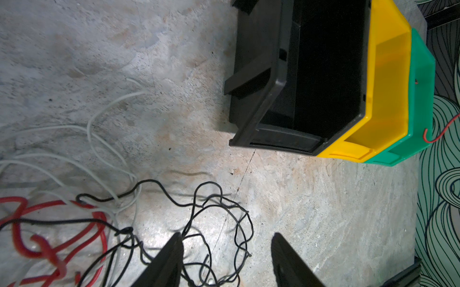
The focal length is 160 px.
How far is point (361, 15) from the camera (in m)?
0.160
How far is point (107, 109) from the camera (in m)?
0.124
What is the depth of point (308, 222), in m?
0.242
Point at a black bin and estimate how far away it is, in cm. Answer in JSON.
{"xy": [296, 85], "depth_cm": 21.9}
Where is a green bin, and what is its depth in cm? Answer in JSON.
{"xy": [411, 145], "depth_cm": 28.6}
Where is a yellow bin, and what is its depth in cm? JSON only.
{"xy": [382, 127], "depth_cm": 23.0}
